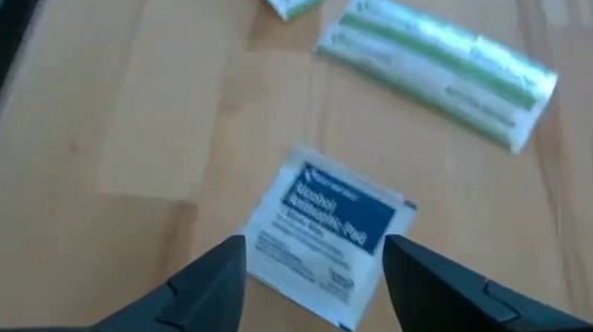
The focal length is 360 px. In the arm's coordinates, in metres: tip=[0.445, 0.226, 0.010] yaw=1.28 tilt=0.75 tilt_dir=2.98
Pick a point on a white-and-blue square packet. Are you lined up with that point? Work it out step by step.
White-and-blue square packet: at (323, 237)
Going straight down, the gripper lands at: (322, 256)
Error right in the picture ≈ 0.001 m
Error up in the picture ≈ 0.007 m
Picture right, in the arm's axes = (cos(yaw), sin(yaw)) = (cos(1.28), sin(1.28)) = (0.287, 0.958)
Picture up, in the arm's axes = (-sin(yaw), cos(yaw)) = (-0.958, 0.287)
Move = error right * picture right + error up * picture up = 0.001 * (0.287, 0.958) + 0.007 * (-0.958, 0.287) = (-0.006, 0.003) m
Goal = tip + move = (0.445, 0.226) + (-0.006, 0.003) = (0.439, 0.229) m
Distance to move = sqrt((-0.006)^2 + 0.003^2) = 0.007 m
Lined up (within 0.02 m)? 0.007 < 0.02, so yes
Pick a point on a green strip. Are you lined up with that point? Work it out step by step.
Green strip: at (443, 60)
Going straight down, the gripper lands at: (322, 256)
Error right in the picture ≈ 0.051 m
Error up in the picture ≈ 0.077 m
Picture right, in the arm's axes = (cos(yaw), sin(yaw)) = (cos(1.28), sin(1.28)) = (0.287, 0.958)
Picture up, in the arm's axes = (-sin(yaw), cos(yaw)) = (-0.958, 0.287)
Move = error right * picture right + error up * picture up = 0.051 * (0.287, 0.958) + 0.077 * (-0.958, 0.287) = (-0.059, 0.071) m
Goal = tip + move = (0.445, 0.226) + (-0.059, 0.071) = (0.386, 0.297) m
Distance to move = sqrt((-0.059)^2 + 0.071^2) = 0.092 m
Lined up (within 0.02 m)? 0.092 >= 0.02, so no
